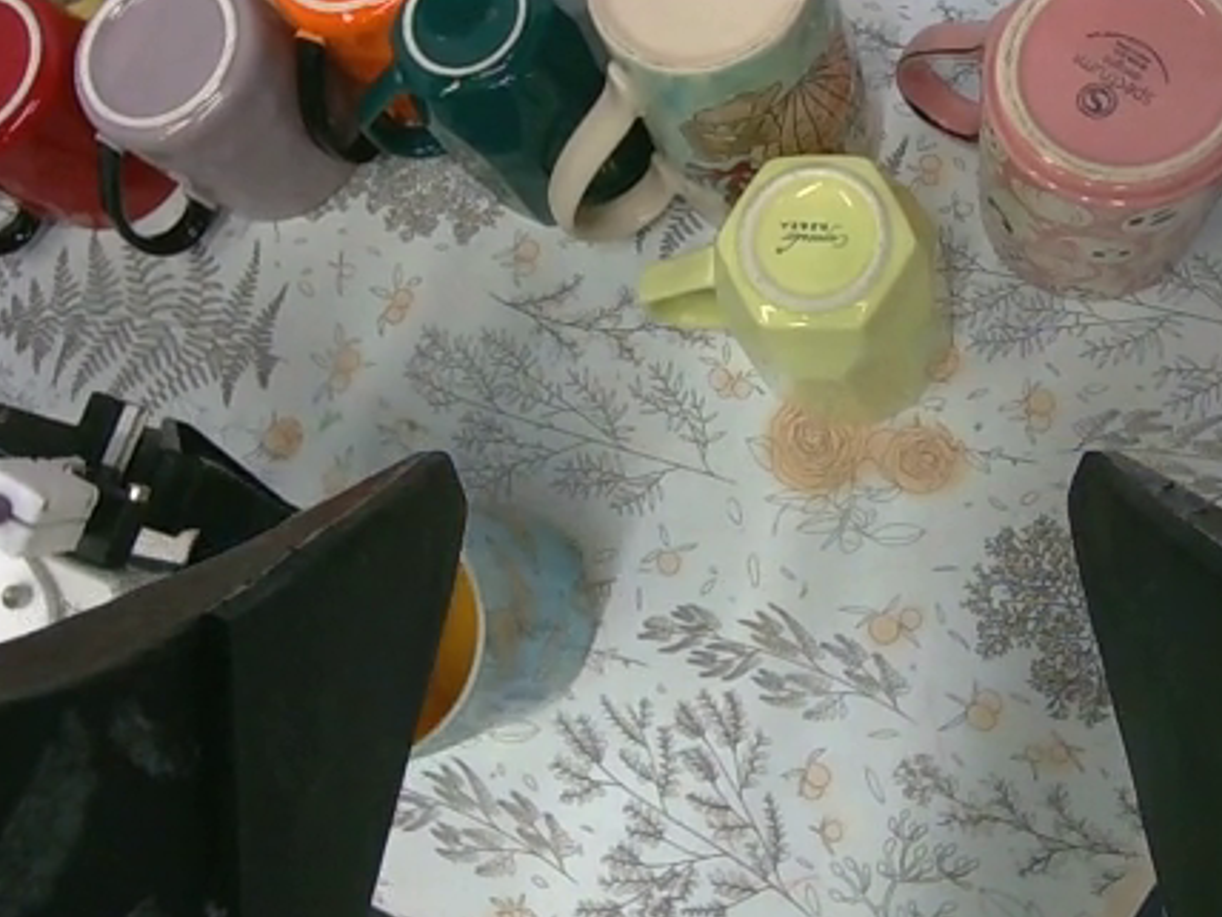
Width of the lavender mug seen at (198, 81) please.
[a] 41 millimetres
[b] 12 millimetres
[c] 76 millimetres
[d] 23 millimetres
c
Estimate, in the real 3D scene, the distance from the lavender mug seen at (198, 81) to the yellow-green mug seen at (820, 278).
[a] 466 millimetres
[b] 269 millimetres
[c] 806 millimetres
b
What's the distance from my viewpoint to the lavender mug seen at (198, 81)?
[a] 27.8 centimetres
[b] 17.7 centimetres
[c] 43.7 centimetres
c
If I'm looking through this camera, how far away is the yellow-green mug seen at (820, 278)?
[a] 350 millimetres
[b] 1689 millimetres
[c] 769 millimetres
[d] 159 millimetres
a
